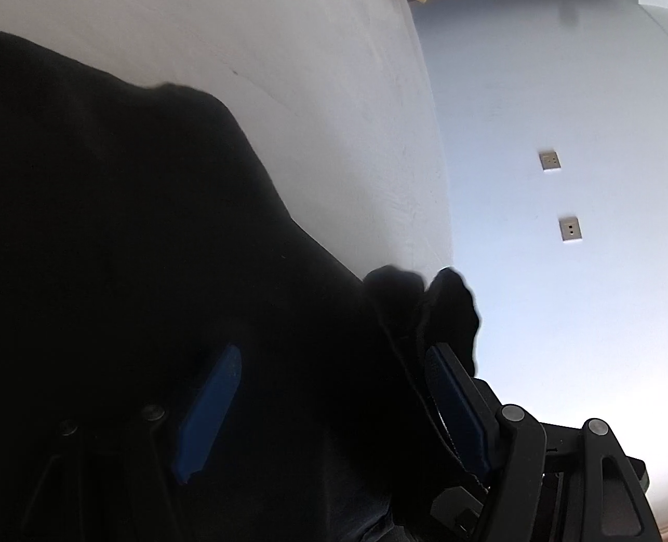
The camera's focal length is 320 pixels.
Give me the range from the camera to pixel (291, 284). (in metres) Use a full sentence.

Measured from the camera, pixel (291, 284) is 0.17 m away.

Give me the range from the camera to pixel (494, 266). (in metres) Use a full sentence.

Measured from the camera, pixel (494, 266) is 1.35 m away.

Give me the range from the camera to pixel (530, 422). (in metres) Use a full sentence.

Measured from the camera, pixel (530, 422) is 0.07 m away.

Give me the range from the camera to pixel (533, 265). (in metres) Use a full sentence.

Measured from the camera, pixel (533, 265) is 1.26 m away.

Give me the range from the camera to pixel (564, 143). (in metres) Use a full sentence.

Measured from the camera, pixel (564, 143) is 1.21 m away.

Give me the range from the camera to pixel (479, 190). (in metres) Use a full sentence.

Measured from the camera, pixel (479, 190) is 1.42 m away.

